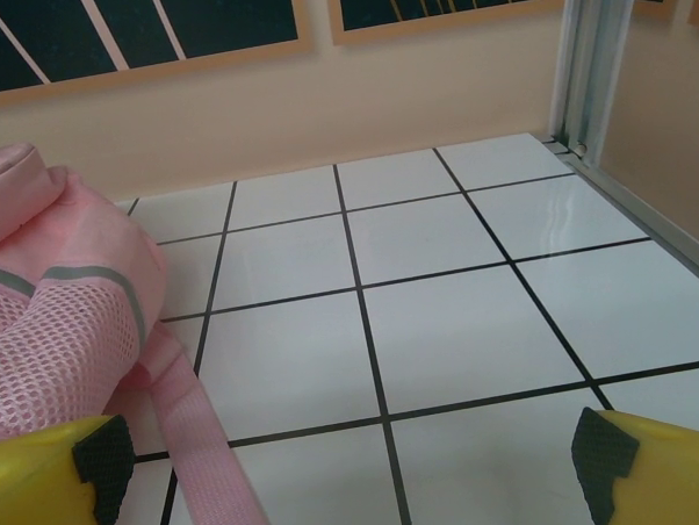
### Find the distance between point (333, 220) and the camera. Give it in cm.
37.2

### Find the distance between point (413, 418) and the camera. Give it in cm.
21.5

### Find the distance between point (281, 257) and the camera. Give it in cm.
34.0

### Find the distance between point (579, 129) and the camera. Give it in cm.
46.4

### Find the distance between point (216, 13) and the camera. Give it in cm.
40.3

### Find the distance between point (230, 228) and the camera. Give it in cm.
38.3

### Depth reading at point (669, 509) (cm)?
6.7

